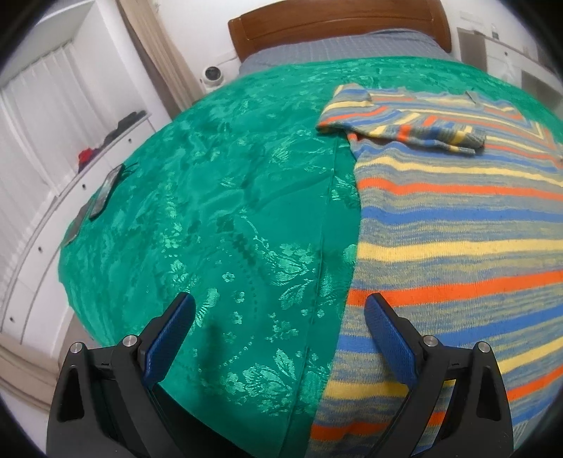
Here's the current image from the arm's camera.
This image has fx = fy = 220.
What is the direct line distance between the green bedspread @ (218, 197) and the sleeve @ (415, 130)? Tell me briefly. The sleeve @ (415, 130) lies at a distance from the green bedspread @ (218, 197) of about 0.210 m.
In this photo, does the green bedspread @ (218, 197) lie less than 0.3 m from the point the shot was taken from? yes
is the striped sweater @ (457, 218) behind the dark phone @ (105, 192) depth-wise no
